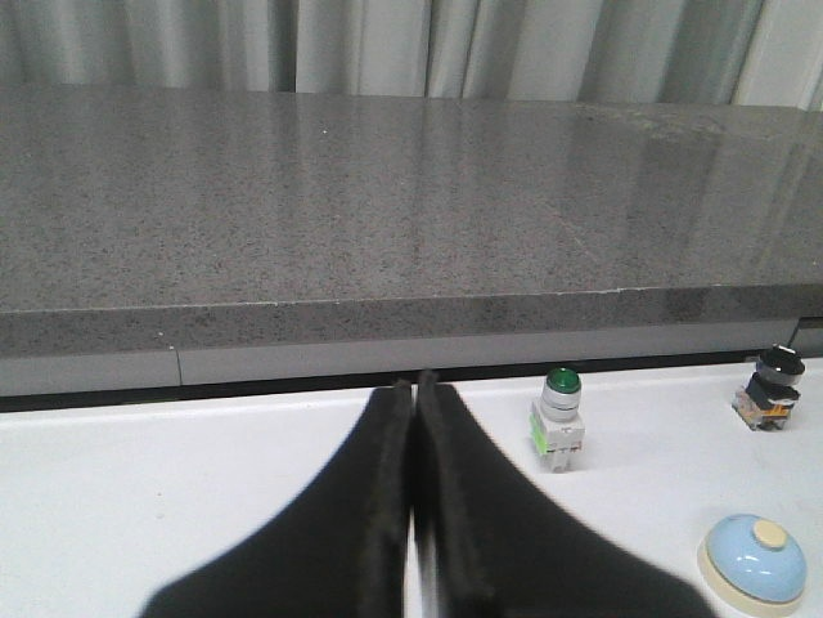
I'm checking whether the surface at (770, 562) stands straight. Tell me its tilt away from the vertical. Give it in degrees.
57

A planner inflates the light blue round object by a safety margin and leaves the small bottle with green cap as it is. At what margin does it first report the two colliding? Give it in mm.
98

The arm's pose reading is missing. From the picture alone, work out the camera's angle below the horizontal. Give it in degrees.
33

